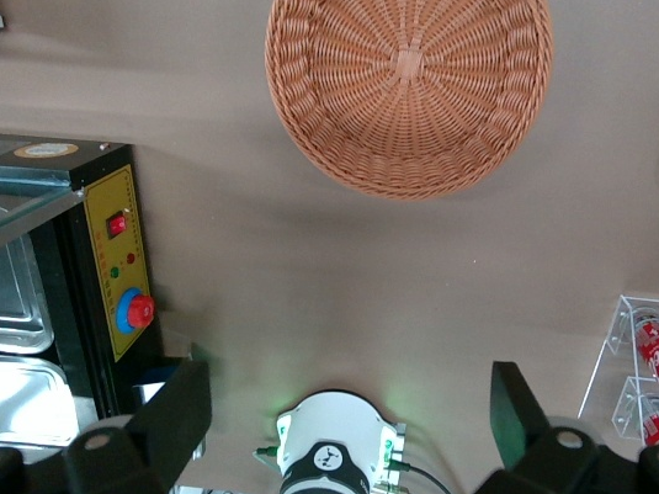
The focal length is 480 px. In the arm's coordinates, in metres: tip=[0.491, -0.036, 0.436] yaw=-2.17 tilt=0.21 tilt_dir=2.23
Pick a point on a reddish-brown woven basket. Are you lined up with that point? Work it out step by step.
Reddish-brown woven basket: pixel (409, 46)
Going straight down, the gripper lands at: (400, 132)
Gap right in the picture ~ 0.010 m
Gap up in the picture ~ 0.095 m
Picture right, in the arm's axes = (cos(yaw), sin(yaw)) = (cos(-2.17), sin(-2.17)) = (-0.564, -0.826)
Picture up, in the arm's axes = (-sin(yaw), cos(yaw)) = (0.826, -0.564)
Move = gap right * picture right + gap up * picture up = 0.010 * (-0.564, -0.826) + 0.095 * (0.826, -0.564) = (0.073, -0.062) m
Target = tip + move = (0.491, -0.036) + (0.073, -0.062) = (0.564, -0.098) m
Length of the move = sqrt(0.073**2 + (-0.062)**2) = 0.096 m
Lined up (within 0.02 m)? 0.096 >= 0.02, so no
